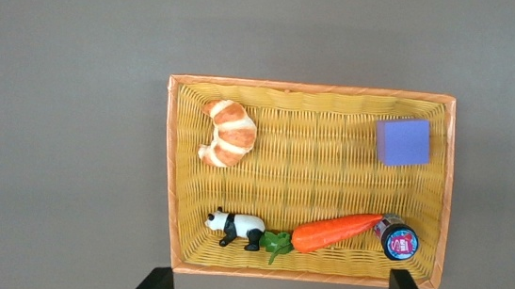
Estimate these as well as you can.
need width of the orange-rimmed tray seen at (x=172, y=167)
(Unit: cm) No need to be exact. 28 cm
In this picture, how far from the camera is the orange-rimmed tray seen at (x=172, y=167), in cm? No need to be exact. 51 cm
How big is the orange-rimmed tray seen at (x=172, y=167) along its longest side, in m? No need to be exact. 0.40 m
